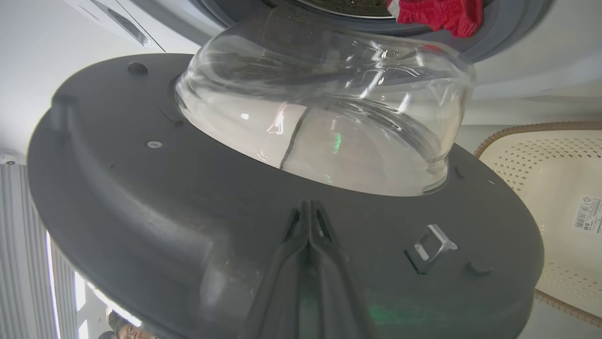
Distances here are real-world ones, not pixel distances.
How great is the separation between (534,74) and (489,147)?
183mm

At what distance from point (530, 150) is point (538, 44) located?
0.285m

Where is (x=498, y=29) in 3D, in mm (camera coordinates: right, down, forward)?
(149, -105, 165)

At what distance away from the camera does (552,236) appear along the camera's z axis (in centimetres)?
37.2

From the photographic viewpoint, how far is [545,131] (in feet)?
1.037

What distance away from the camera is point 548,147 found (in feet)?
1.160

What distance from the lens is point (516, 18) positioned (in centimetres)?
14.7

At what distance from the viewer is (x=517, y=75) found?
9.69 inches

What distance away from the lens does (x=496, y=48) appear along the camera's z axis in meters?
0.197

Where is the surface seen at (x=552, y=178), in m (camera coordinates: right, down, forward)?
(0.443, 0.015, 0.384)

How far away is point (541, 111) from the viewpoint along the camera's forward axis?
0.304 meters

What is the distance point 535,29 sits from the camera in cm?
15.8
